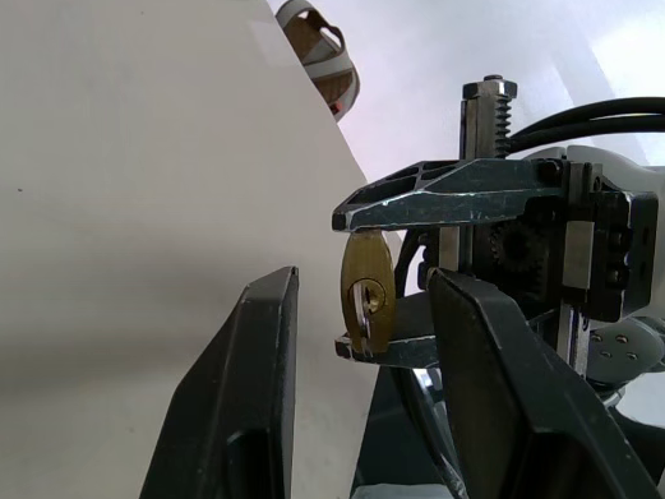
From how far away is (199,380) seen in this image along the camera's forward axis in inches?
2.69

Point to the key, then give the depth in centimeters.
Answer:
(370, 306), 10.7 centimeters

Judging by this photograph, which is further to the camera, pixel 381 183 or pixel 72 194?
pixel 72 194

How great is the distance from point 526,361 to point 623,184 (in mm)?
108

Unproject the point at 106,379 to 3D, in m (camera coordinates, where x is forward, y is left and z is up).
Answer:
(0.215, 0.098, -0.057)

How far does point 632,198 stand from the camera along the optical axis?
133 millimetres

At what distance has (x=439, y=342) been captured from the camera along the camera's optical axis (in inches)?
4.08

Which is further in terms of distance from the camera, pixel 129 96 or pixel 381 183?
pixel 129 96

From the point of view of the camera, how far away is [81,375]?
20.5cm

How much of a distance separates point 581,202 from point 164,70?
322 millimetres

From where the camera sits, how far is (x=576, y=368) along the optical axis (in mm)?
148

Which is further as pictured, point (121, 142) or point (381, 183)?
point (121, 142)

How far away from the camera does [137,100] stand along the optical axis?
1.060ft

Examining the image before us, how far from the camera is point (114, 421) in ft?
0.686

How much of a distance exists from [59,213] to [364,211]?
0.184 meters

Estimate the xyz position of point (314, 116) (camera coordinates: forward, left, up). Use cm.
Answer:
(61.6, 2.2, 16.2)

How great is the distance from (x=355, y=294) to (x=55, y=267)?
168 millimetres

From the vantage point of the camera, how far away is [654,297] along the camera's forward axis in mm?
147
